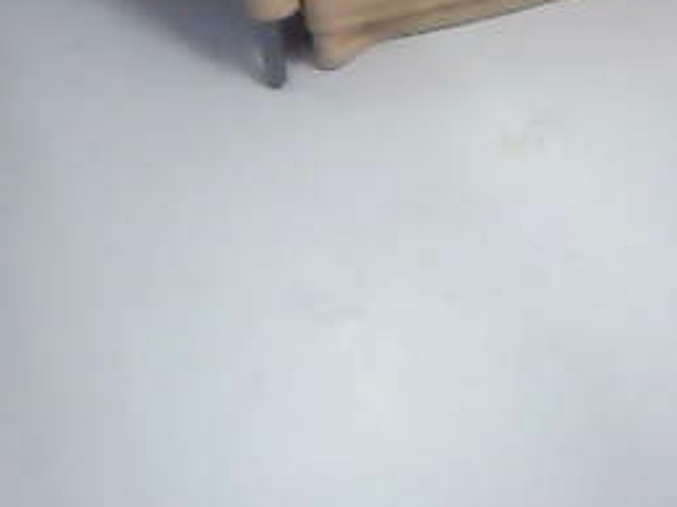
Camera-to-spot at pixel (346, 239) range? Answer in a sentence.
The spot at pixel (346, 239) appears at a camera distance of 24.9 cm.
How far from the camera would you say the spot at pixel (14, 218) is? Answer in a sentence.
Along the camera's viewing axis, the spot at pixel (14, 218) is 24.7 cm out.
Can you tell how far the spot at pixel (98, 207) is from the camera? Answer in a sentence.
The estimated depth of the spot at pixel (98, 207) from the camera is 25.0 cm.
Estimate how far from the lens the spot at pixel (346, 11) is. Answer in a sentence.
Looking through the camera, the spot at pixel (346, 11) is about 27.5 cm away.
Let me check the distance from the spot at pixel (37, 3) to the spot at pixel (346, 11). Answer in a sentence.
In the real scene, the spot at pixel (37, 3) and the spot at pixel (346, 11) are separated by 8.0 cm, point to point.
